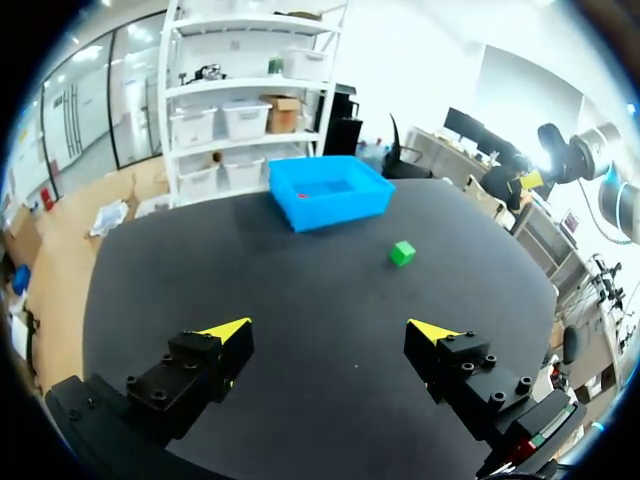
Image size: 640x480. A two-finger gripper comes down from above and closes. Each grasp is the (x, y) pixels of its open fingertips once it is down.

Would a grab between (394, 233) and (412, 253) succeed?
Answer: No

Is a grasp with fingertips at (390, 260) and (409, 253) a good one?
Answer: Yes

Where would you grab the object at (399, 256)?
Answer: [[388, 245], [413, 268]]

